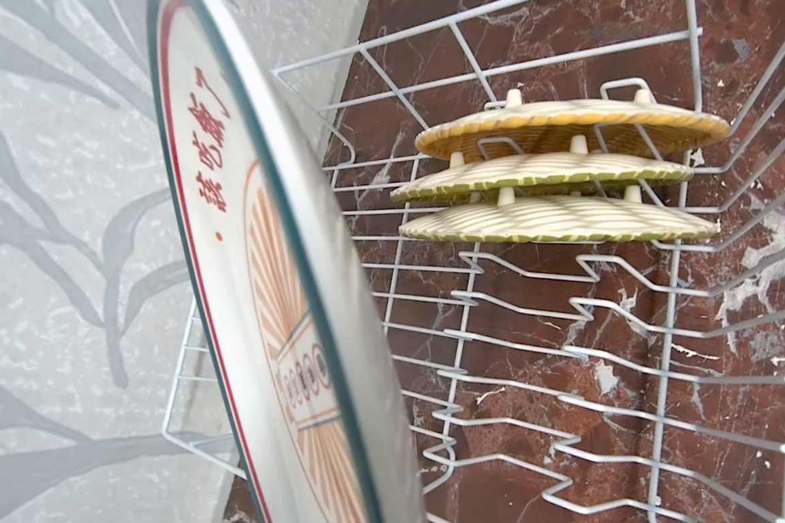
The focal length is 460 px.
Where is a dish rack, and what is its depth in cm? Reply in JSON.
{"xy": [670, 331], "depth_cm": 29.7}
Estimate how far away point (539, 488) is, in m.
0.334
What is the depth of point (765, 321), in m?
0.285
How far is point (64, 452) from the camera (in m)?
0.427
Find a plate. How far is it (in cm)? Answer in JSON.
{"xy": [540, 126], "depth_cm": 21.6}
